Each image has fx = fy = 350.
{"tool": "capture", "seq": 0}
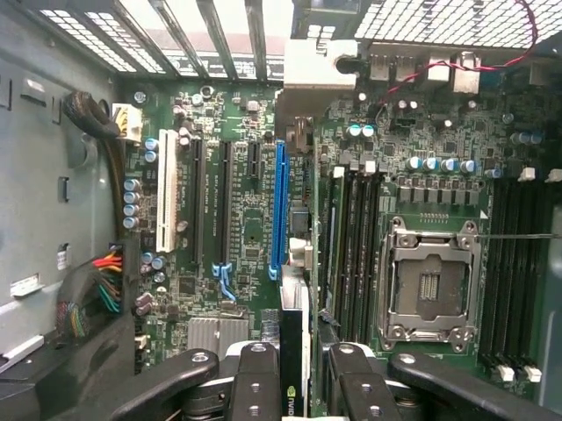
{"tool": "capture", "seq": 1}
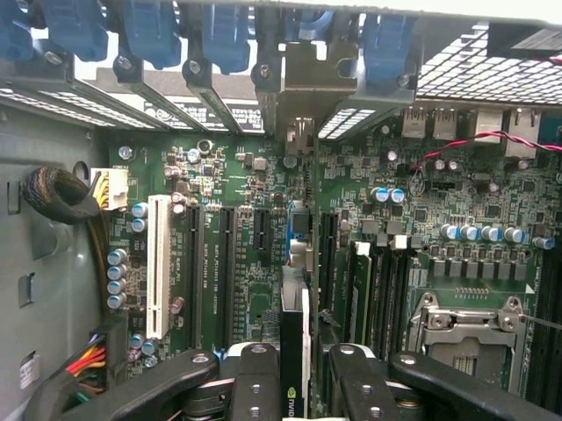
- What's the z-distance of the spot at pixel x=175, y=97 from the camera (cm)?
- 12.3 cm
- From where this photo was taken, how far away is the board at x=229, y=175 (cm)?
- 21.2 cm
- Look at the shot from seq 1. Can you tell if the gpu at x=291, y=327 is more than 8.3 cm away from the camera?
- yes
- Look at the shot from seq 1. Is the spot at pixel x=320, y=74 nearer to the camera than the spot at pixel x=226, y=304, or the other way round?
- the spot at pixel x=320, y=74
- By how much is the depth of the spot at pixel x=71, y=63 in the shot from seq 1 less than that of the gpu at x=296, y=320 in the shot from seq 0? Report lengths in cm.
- 2.5 cm
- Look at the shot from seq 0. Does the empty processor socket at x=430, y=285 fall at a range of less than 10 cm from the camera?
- no
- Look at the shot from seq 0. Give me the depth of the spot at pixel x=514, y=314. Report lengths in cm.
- 26.1 cm
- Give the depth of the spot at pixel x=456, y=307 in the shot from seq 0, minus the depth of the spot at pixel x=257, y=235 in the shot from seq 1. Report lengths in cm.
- 4.9 cm
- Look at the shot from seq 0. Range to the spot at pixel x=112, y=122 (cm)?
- 21.3 cm
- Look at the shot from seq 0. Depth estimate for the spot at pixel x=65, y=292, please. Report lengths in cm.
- 19.1 cm
